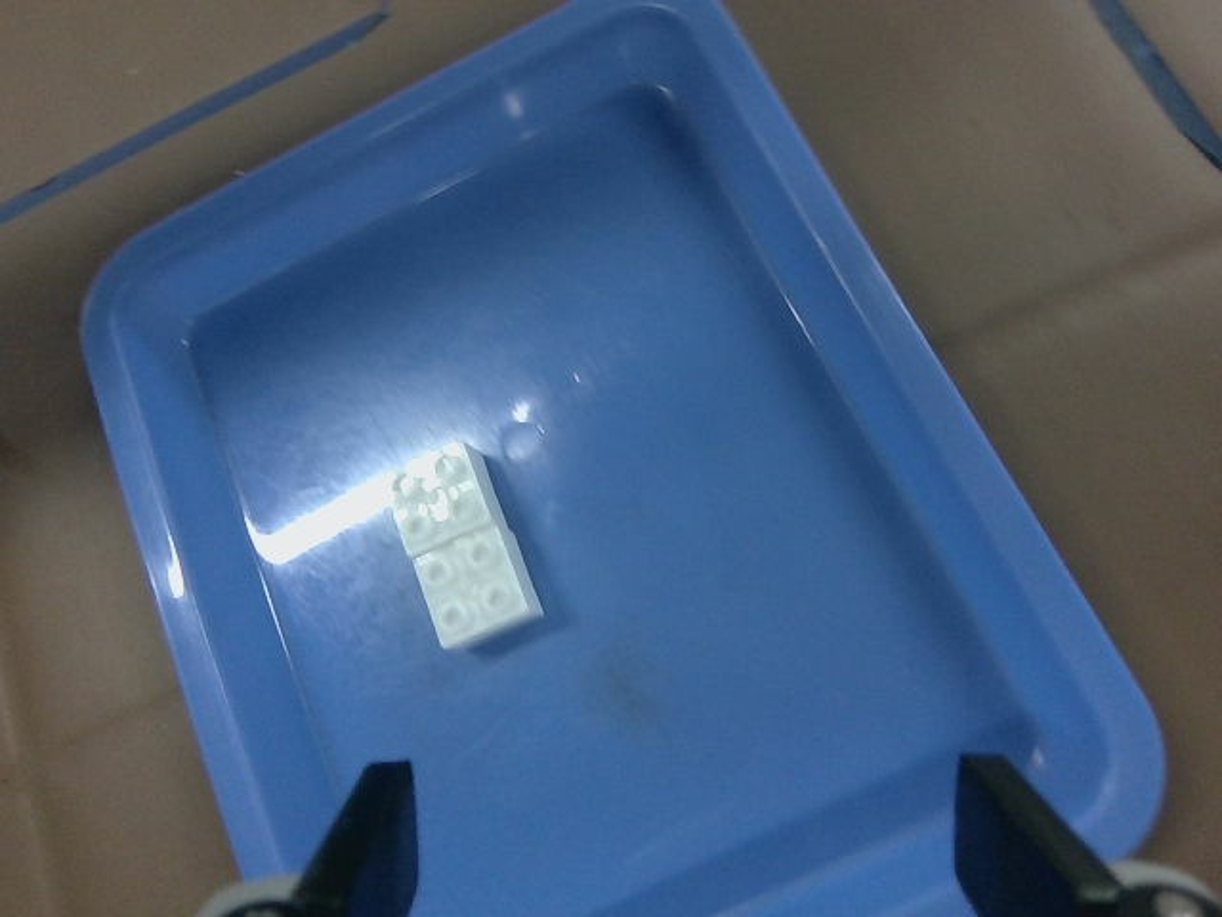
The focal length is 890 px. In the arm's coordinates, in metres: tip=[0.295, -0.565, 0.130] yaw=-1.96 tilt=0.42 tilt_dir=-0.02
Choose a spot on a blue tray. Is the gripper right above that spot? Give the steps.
Blue tray: at (579, 258)
Spot straight below the gripper: (722, 749)
Gap right in the picture ≈ -0.044 m
Gap up in the picture ≈ 0.175 m
Picture right, in the arm's axes = (cos(yaw), sin(yaw)) = (cos(-1.96), sin(-1.96)) = (-0.379, -0.925)
Picture up, in the arm's axes = (-sin(yaw), cos(yaw)) = (0.925, -0.379)
Move = gap right * picture right + gap up * picture up = -0.044 * (-0.379, -0.925) + 0.175 * (0.925, -0.379) = (0.179, -0.026) m
Goal = tip + move = (0.295, -0.565) + (0.179, -0.026) = (0.474, -0.591) m
Length of the move = sqrt(0.179^2 + (-0.026)^2) = 0.181 m
Lined up (within 0.02 m)? 0.181 >= 0.02, so no
